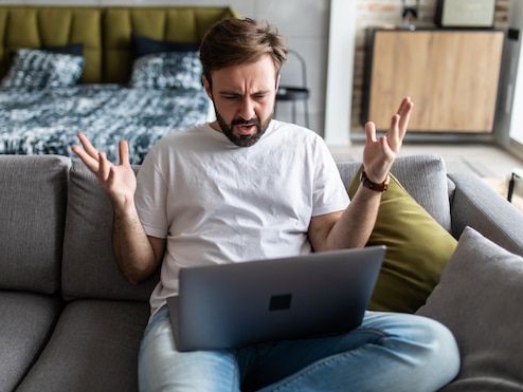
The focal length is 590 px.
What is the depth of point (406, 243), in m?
1.437
